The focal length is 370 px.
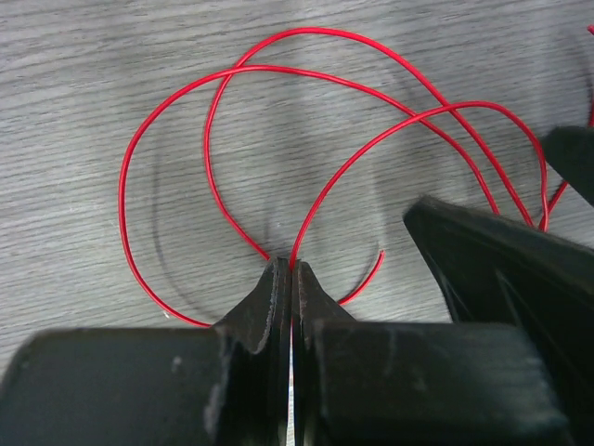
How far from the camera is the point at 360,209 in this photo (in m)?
0.154

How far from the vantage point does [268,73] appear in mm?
132

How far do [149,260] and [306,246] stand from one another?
0.209 feet

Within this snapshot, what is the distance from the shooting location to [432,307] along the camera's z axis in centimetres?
17.5

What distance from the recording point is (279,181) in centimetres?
14.4

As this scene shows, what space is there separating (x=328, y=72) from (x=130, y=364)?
0.127m

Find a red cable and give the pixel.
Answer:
(232, 71)

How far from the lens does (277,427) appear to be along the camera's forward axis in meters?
0.075

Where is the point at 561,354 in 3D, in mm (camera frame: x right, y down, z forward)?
(63, 31, 86)

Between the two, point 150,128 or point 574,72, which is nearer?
point 150,128

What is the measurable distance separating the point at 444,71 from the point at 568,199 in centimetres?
9.0

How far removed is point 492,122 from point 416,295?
0.083 m

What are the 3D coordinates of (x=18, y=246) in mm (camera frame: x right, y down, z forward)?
(-105, 8, 135)

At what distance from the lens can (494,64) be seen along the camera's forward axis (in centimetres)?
14.5

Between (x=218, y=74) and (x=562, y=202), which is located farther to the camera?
(x=562, y=202)

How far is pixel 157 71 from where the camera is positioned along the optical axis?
12.5 cm

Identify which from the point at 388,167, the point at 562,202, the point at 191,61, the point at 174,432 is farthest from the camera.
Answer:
the point at 562,202

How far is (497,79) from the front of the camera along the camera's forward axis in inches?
5.79
